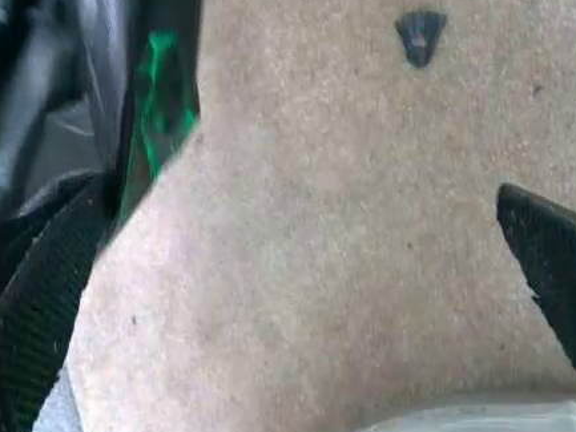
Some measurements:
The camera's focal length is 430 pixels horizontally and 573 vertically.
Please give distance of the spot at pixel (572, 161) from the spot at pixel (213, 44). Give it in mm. ~397 mm
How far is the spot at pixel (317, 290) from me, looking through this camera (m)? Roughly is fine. ~0.50 m
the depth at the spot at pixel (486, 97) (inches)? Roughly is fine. ~17 in
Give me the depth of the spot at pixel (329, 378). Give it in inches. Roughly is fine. ~20 in
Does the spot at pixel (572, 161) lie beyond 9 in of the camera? yes
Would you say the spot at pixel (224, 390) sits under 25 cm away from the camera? no
